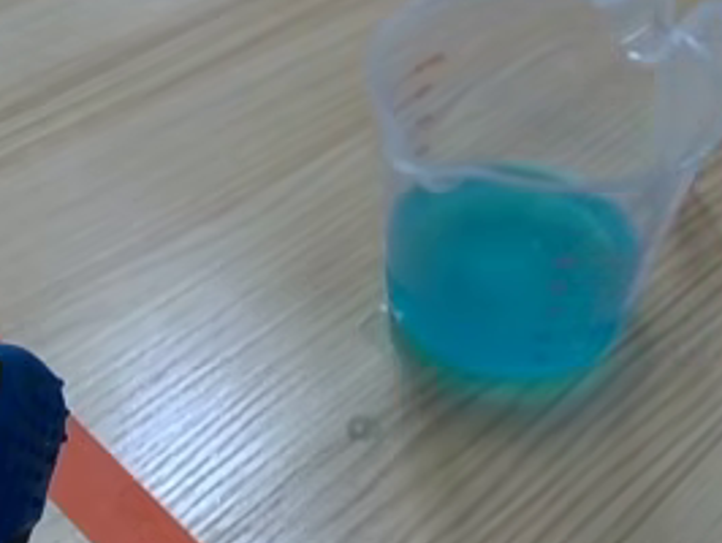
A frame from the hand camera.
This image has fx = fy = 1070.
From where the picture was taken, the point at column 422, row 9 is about thirty centimetres away.
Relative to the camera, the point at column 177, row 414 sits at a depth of thirty centimetres.
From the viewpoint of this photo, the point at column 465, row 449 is thirty centimetres away.
